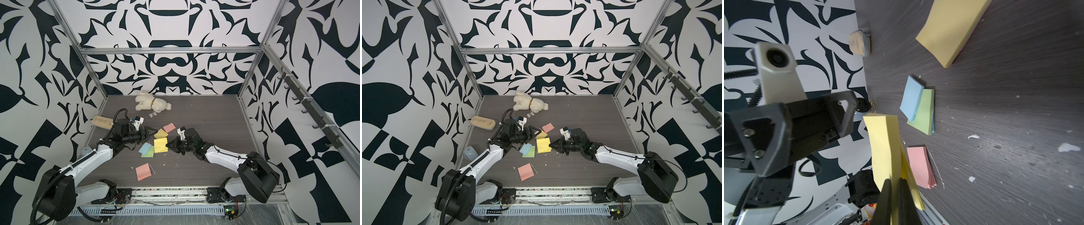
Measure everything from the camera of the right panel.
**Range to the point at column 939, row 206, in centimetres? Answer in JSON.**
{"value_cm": 25.8}

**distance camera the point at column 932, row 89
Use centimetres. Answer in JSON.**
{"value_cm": 21.1}

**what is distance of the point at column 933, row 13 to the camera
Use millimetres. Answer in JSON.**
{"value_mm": 176}

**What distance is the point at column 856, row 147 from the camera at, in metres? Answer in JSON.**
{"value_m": 0.690}

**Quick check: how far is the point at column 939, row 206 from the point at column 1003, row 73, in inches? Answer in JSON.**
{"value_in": 10.0}

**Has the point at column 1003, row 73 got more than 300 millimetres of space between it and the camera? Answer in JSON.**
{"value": false}

